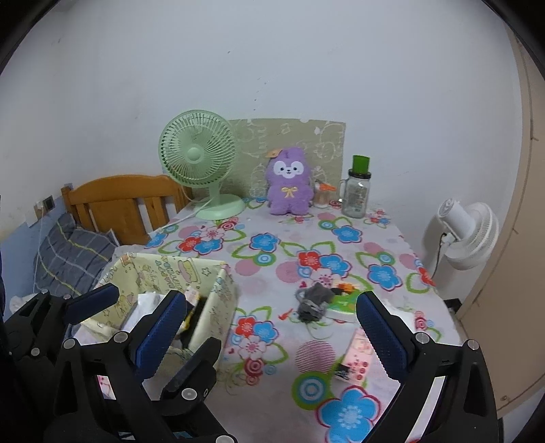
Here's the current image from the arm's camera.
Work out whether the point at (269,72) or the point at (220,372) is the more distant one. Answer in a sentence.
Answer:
Between the point at (269,72) and the point at (220,372), the greater distance from the camera belongs to the point at (269,72).
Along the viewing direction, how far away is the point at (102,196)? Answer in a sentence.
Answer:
Relative to the camera, the point at (102,196) sits at a depth of 77.6 cm.
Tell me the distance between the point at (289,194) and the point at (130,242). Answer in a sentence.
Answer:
The point at (289,194) and the point at (130,242) are 83.5 cm apart.
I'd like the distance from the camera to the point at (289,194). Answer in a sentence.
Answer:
Judging by eye, the point at (289,194) is 60.0 cm from the camera.
